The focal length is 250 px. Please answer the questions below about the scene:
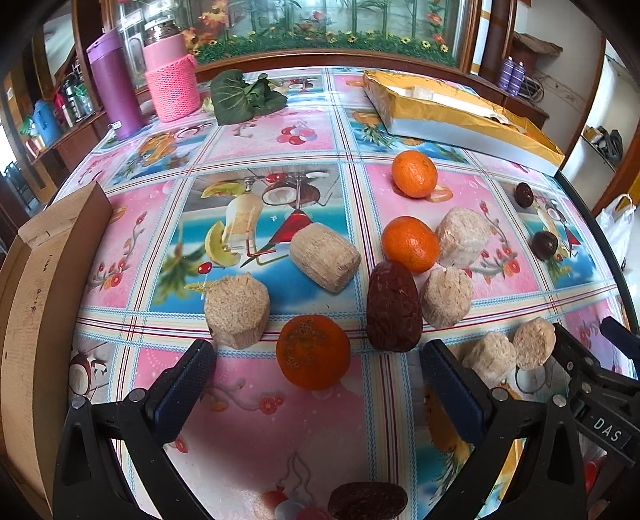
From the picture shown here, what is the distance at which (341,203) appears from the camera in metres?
0.165

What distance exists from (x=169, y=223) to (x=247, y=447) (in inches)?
6.30

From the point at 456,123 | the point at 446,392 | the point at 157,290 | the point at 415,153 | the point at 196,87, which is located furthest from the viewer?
the point at 196,87

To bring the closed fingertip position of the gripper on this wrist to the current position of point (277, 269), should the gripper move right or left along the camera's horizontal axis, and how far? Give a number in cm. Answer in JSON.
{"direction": "left", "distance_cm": 2.3}

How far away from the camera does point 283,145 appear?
21.1 centimetres

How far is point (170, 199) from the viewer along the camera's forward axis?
0.175 metres

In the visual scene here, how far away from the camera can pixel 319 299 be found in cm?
12.7

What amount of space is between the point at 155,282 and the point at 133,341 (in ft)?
0.134

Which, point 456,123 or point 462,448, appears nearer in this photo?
point 462,448

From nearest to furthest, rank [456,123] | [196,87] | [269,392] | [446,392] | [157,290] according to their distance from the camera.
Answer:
[446,392], [269,392], [157,290], [456,123], [196,87]

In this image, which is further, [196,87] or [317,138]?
[196,87]

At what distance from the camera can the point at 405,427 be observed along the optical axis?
0.298 ft

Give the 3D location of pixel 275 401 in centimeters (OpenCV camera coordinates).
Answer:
(-1.9, 6.0, 9.9)

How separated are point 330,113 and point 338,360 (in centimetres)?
27.9

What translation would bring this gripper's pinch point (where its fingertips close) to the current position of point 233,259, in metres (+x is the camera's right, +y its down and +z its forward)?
(-0.051, -0.040, 0.011)

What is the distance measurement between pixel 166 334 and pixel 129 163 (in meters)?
0.262

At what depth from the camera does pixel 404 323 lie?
0.097m

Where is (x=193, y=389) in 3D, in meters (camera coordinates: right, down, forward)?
(-0.051, 0.049, 0.082)

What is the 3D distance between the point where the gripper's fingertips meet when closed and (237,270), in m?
0.058

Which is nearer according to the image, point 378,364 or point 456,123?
point 378,364

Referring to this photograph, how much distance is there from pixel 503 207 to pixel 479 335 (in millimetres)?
134

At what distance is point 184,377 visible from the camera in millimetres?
78

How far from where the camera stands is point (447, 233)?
12.4cm

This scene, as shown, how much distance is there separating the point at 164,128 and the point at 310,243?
34.6cm

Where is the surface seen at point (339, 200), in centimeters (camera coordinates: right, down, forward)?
(1.5, -4.8, 16.7)

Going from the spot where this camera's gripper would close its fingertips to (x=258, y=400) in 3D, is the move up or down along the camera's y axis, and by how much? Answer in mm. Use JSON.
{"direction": "down", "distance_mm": 25}

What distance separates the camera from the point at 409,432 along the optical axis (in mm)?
89
